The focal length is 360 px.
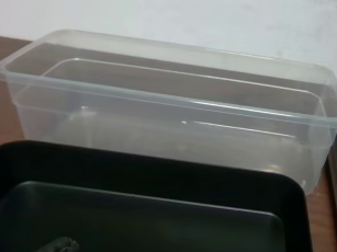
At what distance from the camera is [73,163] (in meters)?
0.345

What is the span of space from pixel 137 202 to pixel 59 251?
251 mm

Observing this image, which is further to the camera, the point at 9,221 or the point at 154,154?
the point at 154,154

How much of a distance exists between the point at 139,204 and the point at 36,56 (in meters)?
0.187

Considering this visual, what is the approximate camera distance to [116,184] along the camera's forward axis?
346 mm

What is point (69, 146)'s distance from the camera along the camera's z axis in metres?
0.342

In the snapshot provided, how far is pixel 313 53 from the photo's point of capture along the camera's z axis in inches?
22.07

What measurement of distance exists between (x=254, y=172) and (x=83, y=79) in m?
0.252

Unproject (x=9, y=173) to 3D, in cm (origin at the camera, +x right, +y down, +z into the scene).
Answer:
(-13.8, 4.3, 35.2)

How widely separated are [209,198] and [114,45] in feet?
0.732

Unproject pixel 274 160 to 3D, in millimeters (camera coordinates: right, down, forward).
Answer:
(102, 33, 330)

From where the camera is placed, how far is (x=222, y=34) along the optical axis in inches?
23.15

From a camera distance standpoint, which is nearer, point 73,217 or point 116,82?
point 73,217

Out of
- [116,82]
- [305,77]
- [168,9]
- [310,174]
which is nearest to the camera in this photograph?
[310,174]

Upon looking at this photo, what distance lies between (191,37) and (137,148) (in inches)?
12.26

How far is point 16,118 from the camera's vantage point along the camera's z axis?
1.518 feet

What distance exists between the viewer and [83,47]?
17.65 inches

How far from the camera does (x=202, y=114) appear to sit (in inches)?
12.27

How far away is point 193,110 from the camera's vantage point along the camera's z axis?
1.020 ft

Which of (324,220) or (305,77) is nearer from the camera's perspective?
(324,220)

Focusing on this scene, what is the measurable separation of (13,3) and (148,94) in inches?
18.10

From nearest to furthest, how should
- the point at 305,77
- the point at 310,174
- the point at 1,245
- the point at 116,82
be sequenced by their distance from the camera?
the point at 1,245 < the point at 310,174 < the point at 305,77 < the point at 116,82

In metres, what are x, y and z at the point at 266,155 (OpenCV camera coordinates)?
(0.093, 0.029, 0.329)
